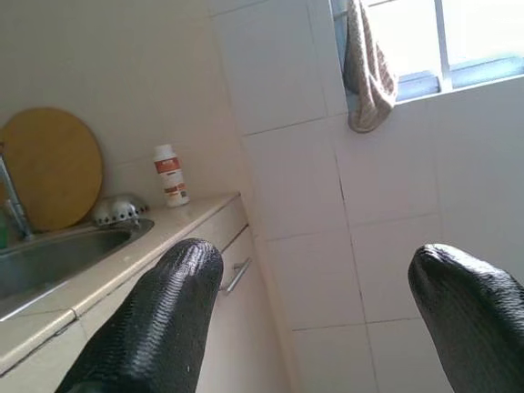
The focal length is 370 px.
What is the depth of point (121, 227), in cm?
72.2
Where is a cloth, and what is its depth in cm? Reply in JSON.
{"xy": [368, 77], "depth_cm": 71.0}
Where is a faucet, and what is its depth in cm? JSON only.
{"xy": [15, 206], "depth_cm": 80.8}
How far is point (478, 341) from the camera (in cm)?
6.9
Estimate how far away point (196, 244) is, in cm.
9.2
